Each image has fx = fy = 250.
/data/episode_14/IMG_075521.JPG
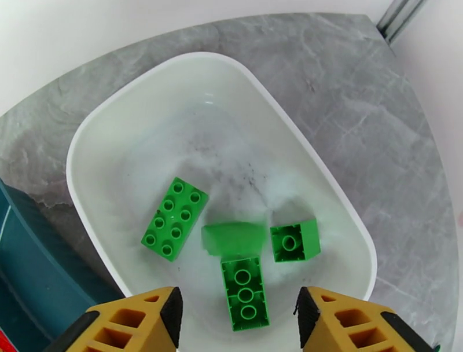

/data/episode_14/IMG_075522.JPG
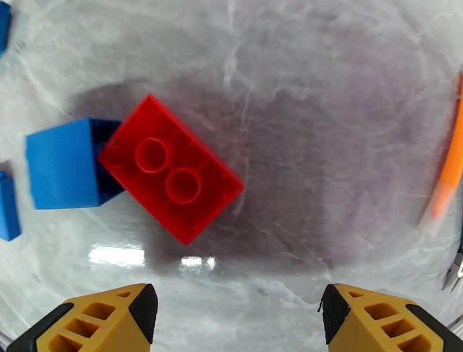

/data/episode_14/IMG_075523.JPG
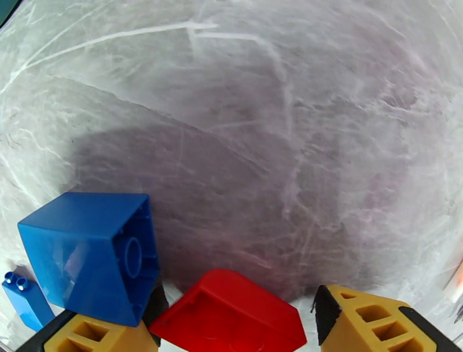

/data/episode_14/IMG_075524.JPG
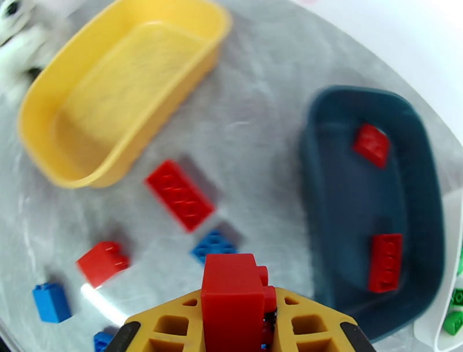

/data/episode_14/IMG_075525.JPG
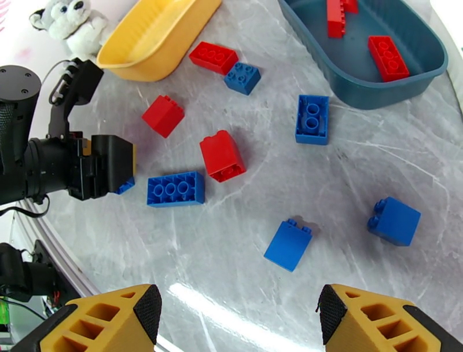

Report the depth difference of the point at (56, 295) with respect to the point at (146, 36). About -0.093 meters
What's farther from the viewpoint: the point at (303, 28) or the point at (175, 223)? The point at (175, 223)
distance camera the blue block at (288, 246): About 0.213 meters
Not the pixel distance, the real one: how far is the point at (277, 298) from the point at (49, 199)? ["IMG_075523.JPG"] About 0.102 meters
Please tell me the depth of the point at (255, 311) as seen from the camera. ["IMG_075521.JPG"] About 0.179 meters
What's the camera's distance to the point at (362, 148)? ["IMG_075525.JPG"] About 0.228 meters
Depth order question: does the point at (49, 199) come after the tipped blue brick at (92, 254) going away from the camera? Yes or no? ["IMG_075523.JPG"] Yes
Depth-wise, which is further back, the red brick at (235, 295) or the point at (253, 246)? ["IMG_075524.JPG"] The point at (253, 246)
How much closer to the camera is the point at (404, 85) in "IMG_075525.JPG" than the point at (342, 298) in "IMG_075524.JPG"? 0.056 meters
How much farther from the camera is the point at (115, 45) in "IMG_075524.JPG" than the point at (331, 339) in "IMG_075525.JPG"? 0.187 meters
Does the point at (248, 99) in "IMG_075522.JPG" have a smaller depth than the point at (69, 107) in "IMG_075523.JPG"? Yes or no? No
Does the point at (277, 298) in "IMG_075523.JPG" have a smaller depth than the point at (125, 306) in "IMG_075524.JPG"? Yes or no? Yes
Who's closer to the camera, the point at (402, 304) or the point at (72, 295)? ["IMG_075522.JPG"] The point at (402, 304)
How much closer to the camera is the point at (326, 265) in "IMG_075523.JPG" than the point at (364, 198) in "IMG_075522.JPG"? 0.025 meters
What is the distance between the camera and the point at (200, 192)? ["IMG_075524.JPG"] About 0.215 meters
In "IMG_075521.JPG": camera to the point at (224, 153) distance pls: About 0.223 meters
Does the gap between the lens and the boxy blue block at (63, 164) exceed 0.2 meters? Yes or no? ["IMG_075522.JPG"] No
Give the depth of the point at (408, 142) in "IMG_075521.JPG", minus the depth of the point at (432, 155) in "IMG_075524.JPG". 0.042 meters
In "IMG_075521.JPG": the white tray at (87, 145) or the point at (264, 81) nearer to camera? The white tray at (87, 145)
